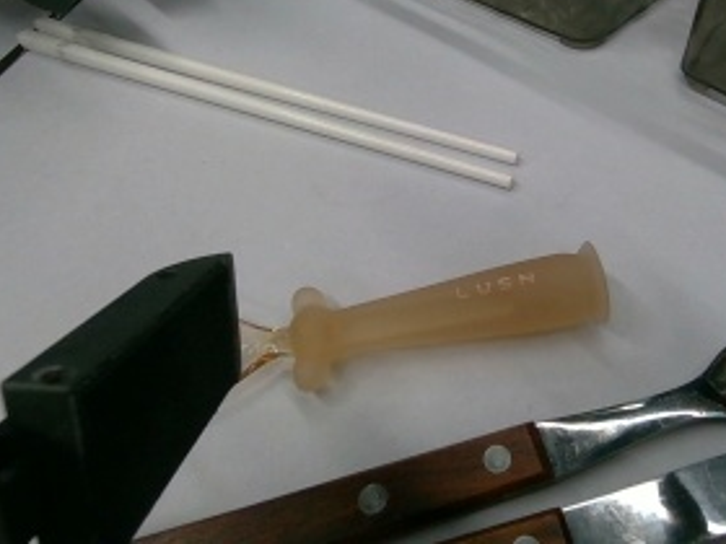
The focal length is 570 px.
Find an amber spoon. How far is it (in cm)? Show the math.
Pixel: (449, 304)
Edge pixels: (280, 348), (602, 269)
Apparent span = √((602 - 280)² + (348 - 269)²) = 332 px
True span ≈ 8.3 cm
Distance from the camera = focal length · true span / apparent span = 570 · 8.3 / 332 = 14.2 cm
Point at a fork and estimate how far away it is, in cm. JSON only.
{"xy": [615, 420], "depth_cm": 12.6}
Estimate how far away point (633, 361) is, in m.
0.14
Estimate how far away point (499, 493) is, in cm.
11.5
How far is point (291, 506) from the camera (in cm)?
11.5
